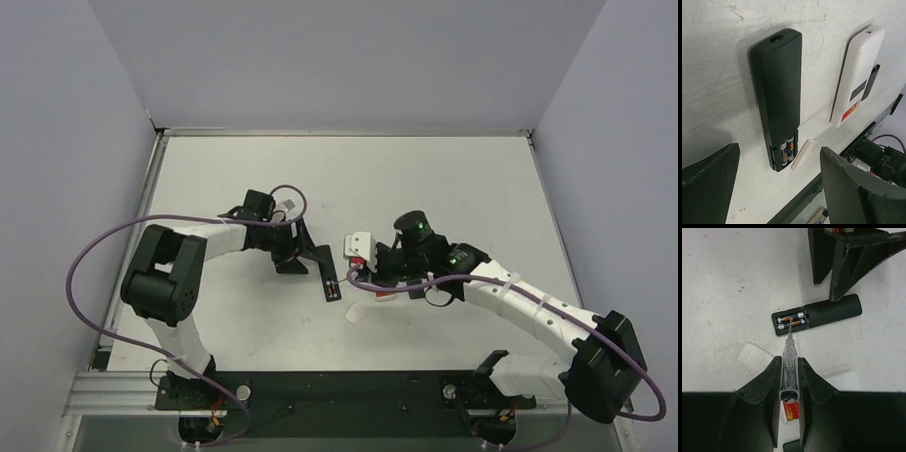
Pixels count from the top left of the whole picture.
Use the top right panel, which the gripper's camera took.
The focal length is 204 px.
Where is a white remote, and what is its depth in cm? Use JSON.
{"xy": [858, 72], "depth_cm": 22.6}
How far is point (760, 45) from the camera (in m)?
0.117
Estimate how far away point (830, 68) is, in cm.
21.0
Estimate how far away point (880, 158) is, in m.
0.514
